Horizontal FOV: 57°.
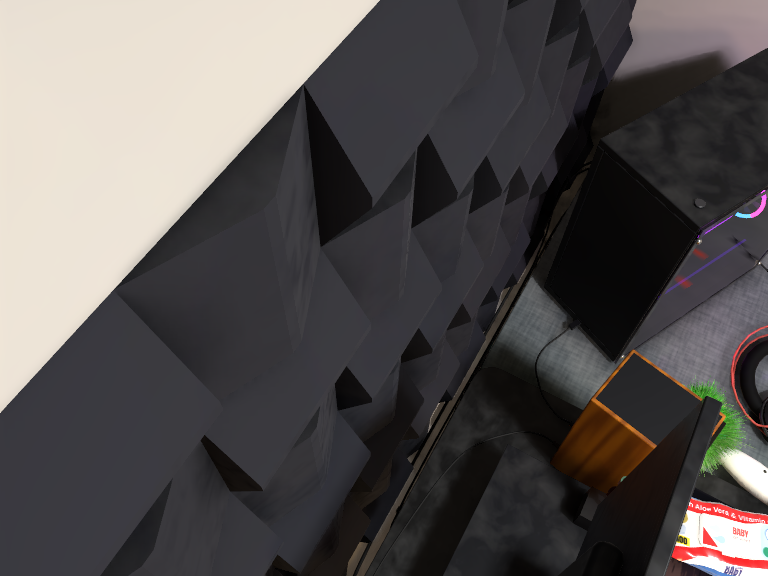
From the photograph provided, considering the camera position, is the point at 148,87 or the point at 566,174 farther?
the point at 566,174

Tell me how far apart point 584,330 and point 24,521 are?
4.048 ft

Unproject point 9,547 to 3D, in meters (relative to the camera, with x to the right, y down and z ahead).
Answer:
(-0.150, 0.104, 0.283)

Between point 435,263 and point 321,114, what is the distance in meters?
0.423

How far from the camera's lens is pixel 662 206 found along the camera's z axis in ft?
3.430

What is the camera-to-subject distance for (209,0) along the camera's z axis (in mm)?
280

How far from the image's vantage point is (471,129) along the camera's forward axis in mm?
630

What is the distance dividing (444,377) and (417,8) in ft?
2.623

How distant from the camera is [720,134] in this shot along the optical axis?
109.9 centimetres

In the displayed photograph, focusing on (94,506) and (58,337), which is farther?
(94,506)

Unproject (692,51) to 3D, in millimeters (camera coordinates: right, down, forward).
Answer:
(600, -460, 1378)

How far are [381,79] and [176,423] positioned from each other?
0.229 metres

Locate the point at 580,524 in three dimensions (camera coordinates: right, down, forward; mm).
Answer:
(302, 363, 1089)

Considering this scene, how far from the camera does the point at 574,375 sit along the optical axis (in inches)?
53.55

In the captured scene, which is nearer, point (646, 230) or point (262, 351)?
point (262, 351)

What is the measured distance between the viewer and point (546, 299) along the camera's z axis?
4.760 feet

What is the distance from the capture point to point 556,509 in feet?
3.647

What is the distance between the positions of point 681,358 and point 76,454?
129.7 centimetres

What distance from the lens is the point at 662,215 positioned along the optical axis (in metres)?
1.055

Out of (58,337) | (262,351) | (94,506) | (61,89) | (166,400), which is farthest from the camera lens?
(262,351)

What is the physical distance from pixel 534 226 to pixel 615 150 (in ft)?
1.162

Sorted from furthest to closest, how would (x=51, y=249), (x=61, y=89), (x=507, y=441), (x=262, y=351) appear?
1. (x=507, y=441)
2. (x=262, y=351)
3. (x=51, y=249)
4. (x=61, y=89)

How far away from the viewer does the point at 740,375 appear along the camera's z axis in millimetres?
1348
